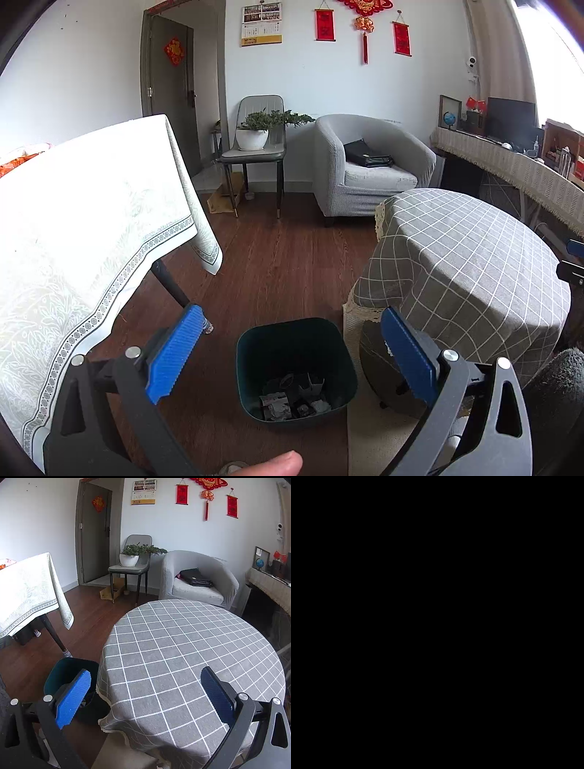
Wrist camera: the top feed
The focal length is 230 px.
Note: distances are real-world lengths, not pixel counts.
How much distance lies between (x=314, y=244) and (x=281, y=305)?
458 mm

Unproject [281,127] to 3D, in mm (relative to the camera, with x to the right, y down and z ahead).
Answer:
(-65, -834, 1475)

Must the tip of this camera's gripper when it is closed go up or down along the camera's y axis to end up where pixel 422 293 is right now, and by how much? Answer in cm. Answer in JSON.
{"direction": "down", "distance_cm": 3.5}

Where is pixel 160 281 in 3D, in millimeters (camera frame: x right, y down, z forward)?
(-364, 107, 553)

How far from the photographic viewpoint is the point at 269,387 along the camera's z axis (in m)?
0.582

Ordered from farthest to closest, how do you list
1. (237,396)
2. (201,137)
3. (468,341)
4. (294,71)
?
(201,137) > (294,71) > (237,396) > (468,341)

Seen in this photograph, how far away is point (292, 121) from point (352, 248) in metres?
0.931

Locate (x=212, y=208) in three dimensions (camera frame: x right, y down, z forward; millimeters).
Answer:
(-582, -255, 1595)

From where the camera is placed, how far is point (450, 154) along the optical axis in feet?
4.303

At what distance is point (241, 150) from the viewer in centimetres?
139.4

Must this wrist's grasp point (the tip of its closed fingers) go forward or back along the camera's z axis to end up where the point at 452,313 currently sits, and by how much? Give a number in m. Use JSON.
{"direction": "forward", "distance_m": 0.101}

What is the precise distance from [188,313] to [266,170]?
1822 mm

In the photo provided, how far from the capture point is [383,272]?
0.373 meters

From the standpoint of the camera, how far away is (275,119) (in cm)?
131.3

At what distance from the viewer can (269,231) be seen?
136.0cm

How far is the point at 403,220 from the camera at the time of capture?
14.22 inches

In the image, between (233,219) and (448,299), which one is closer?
(448,299)

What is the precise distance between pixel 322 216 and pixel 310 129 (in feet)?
2.241

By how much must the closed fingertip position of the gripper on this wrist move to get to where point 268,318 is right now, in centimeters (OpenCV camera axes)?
(-8.3, 25.3, 69.2)

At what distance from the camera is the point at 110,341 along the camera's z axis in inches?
25.62

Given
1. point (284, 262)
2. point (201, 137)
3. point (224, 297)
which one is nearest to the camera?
point (224, 297)

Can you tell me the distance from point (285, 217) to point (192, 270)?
0.710m

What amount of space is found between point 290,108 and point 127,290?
5.417ft

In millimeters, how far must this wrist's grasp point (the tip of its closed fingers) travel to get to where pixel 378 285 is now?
306

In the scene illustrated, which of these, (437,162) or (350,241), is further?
(437,162)

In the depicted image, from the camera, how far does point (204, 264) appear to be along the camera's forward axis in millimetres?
584
